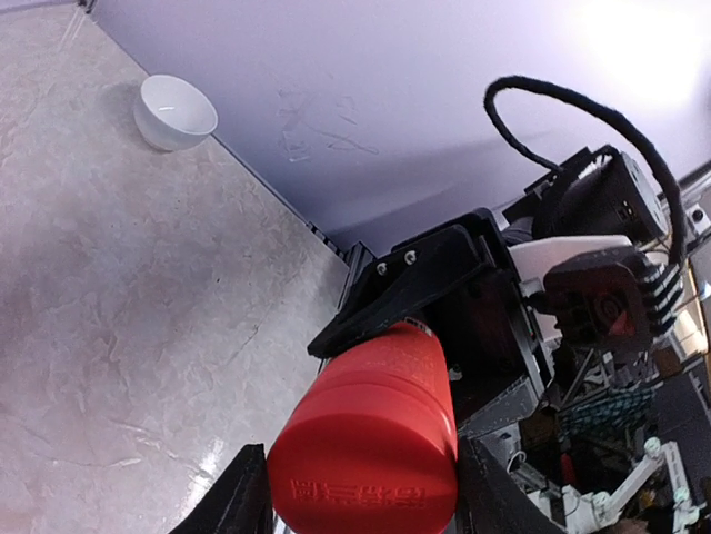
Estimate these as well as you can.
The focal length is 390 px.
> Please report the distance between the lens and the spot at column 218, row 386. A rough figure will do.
36 centimetres
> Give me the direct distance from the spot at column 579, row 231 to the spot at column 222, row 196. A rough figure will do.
45 centimetres
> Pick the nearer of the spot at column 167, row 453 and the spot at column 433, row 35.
the spot at column 167, row 453
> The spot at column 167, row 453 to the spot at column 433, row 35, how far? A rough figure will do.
63 centimetres
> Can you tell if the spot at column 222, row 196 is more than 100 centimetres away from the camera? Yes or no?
no
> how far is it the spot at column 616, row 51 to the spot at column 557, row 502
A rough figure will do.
99 centimetres
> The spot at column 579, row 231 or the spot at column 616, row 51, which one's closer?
the spot at column 579, row 231
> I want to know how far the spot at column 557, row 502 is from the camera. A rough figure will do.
78 centimetres
